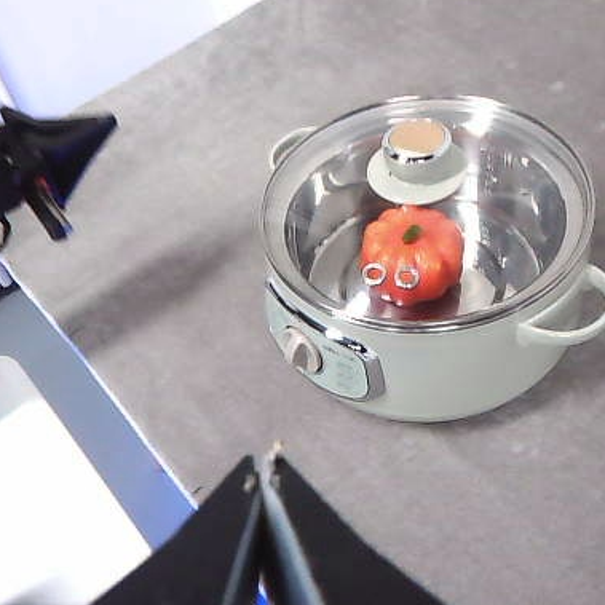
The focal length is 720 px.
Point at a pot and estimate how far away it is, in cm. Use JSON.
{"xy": [427, 281], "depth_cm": 54.9}
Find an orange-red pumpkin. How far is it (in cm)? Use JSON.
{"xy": [411, 251], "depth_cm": 54.7}
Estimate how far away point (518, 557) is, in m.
0.499
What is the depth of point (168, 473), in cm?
59.0
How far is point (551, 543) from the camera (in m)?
0.501
